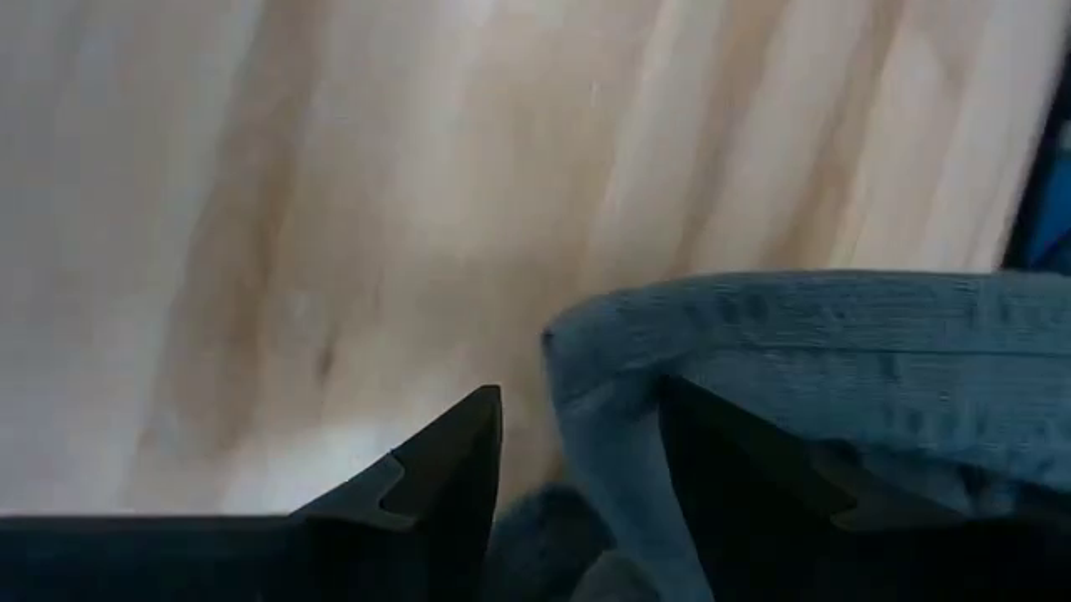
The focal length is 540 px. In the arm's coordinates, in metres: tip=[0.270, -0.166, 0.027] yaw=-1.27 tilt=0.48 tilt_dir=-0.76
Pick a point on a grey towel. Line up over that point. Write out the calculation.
Grey towel: pixel (589, 393)
Going straight down, the gripper lands at: (590, 401)
Gap right in the picture ≈ -0.005 m
Gap up in the picture ≈ 0.005 m
Picture right, in the arm's axes = (cos(yaw), sin(yaw)) = (cos(-1.27), sin(-1.27)) = (0.296, -0.955)
Picture up, in the arm's axes = (-sin(yaw), cos(yaw)) = (0.955, 0.296)
Move = gap right · picture right + gap up · picture up = -0.005 · (0.296, -0.955) + 0.005 · (0.955, 0.296) = (0.003, 0.006) m
Goal = tip + move = (0.270, -0.166) + (0.003, 0.006) = (0.273, -0.160) m
Length of the move = √(0.003² + 0.006²) = 0.007 m
Lined up before the move (within 0.02 m)? 0.007 < 0.02, so yes
